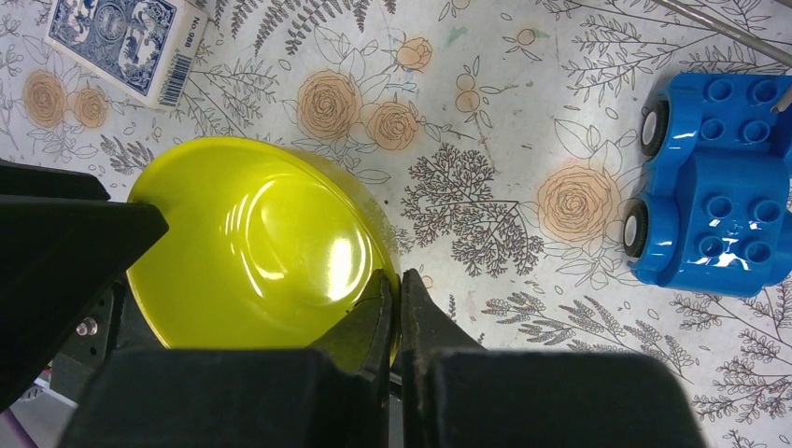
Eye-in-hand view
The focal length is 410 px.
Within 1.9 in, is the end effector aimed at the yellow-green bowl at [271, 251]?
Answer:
No
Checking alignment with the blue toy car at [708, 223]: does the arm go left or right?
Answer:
Right
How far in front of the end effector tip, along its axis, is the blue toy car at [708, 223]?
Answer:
Approximately 0.9 in
